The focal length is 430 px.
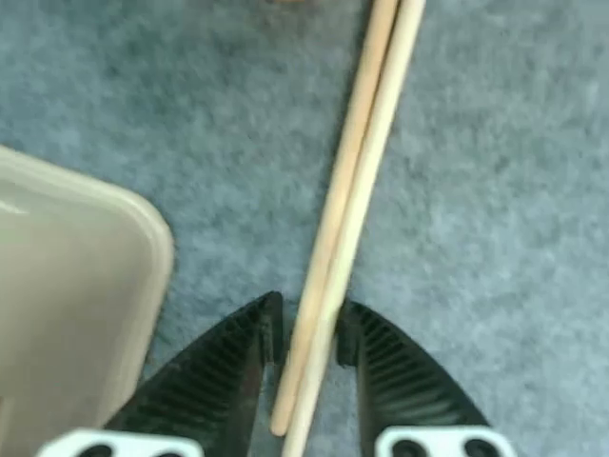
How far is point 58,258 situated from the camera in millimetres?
126

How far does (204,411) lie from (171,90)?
0.282ft

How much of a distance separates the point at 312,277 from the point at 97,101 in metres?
0.079

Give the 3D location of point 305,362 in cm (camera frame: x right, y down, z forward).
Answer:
(-0.3, 3.8, 12.3)

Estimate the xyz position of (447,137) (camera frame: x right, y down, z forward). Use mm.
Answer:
(36, -25, 118)

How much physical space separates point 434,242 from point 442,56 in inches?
1.99

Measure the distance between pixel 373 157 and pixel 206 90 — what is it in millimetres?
50

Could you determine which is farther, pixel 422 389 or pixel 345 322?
pixel 345 322

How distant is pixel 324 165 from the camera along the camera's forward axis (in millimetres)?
121

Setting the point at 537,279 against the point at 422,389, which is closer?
the point at 422,389

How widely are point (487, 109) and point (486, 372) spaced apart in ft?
0.240

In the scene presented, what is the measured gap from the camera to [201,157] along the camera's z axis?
12.3 centimetres

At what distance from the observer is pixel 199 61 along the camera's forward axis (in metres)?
0.121

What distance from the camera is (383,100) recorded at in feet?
0.376

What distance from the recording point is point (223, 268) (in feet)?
0.411

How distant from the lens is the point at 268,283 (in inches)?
4.91

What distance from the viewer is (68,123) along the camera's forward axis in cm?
12.4

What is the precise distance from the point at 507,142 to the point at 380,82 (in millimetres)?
38

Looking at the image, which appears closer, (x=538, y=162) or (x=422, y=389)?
(x=422, y=389)

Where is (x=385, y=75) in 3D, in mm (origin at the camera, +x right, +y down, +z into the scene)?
(19, -41, 114)

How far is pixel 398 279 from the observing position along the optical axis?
0.399 ft
